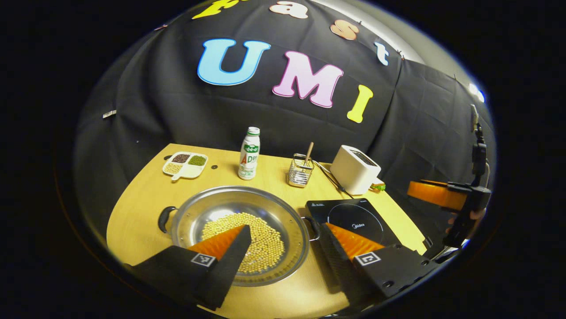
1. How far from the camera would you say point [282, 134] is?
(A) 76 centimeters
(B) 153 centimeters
A
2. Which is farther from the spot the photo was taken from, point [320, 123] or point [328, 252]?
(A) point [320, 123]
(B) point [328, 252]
A
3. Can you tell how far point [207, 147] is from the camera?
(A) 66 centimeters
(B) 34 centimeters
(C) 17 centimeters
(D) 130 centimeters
A
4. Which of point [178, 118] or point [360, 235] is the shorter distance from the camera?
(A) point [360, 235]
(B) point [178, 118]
A
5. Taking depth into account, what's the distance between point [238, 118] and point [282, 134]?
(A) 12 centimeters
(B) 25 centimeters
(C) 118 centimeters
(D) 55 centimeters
B
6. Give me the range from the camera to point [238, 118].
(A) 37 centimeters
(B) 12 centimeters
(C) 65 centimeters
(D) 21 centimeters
C
